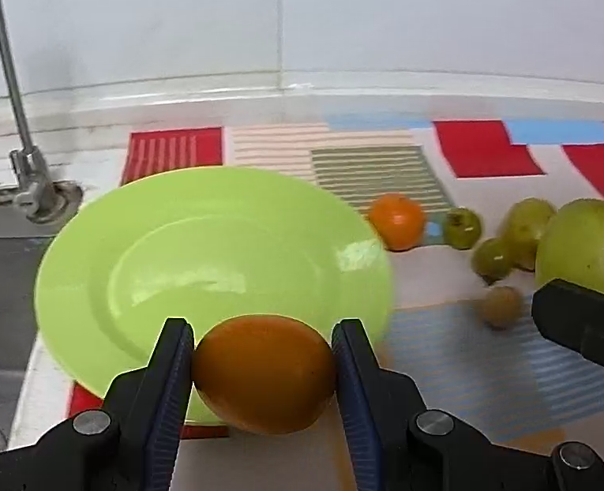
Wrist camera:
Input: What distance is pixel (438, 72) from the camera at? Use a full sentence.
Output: From the viewpoint of this photo, pixel (438, 72) is 46.4 centimetres away.
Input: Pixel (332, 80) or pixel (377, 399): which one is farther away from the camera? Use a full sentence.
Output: Of the two, pixel (332, 80) and pixel (377, 399), the farther is pixel (332, 80).
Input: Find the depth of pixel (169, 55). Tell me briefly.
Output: The depth of pixel (169, 55) is 41.1 centimetres.
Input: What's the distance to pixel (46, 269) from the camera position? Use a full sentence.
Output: The distance from the camera to pixel (46, 269) comes out to 27.8 centimetres.
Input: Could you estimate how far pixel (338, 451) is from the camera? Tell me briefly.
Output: The camera sees pixel (338, 451) at a depth of 22.4 centimetres.
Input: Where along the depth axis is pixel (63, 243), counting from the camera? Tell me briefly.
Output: The scene depth at pixel (63, 243) is 29.8 centimetres.
